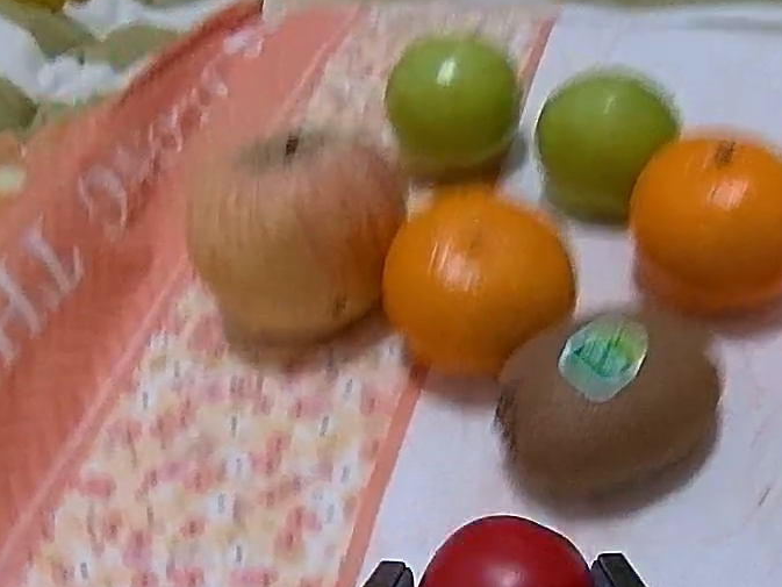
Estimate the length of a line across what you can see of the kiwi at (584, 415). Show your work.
Actual size ≈ 6.1 cm
Edges: (507, 441), (719, 371)
Apparent size = √((719 − 507)² + (441 − 371)²) = 223 px
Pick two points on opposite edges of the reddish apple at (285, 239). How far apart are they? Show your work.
Actual size ≈ 6.4 cm
Edges: (187, 236), (391, 244)
Apparent size = √((391 − 187)² + (244 − 236)²) = 204 px
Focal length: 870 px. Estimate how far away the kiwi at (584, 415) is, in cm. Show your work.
Depth = focal length × actual size / apparent size = 870 × 6.1 / 223 = 23.8 cm
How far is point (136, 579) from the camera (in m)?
0.237
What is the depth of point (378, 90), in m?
0.390
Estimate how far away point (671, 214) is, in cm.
25.8
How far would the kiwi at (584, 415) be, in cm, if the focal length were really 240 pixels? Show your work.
Depth = focal length × actual size / apparent size = 240 × 6.1 / 223 = 6.6 cm
